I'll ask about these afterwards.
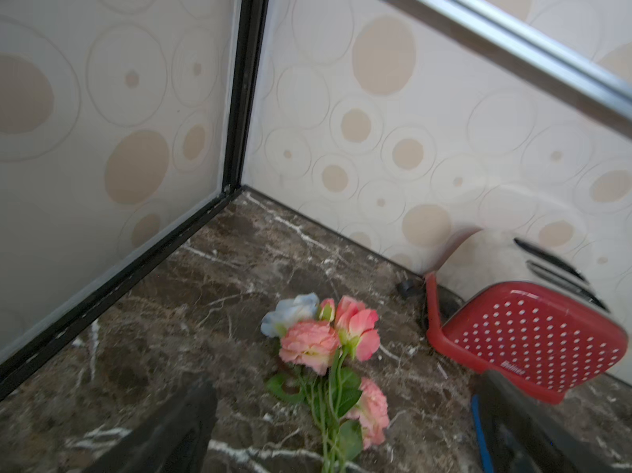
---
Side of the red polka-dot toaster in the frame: right.
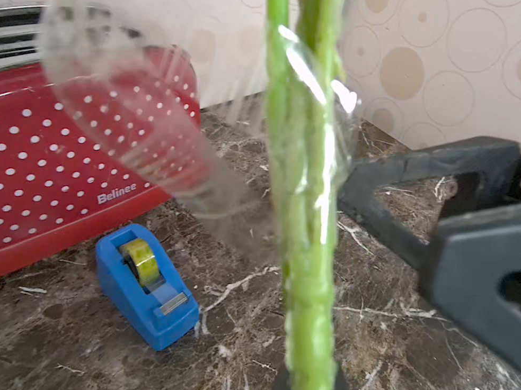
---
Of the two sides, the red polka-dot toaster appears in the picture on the left.
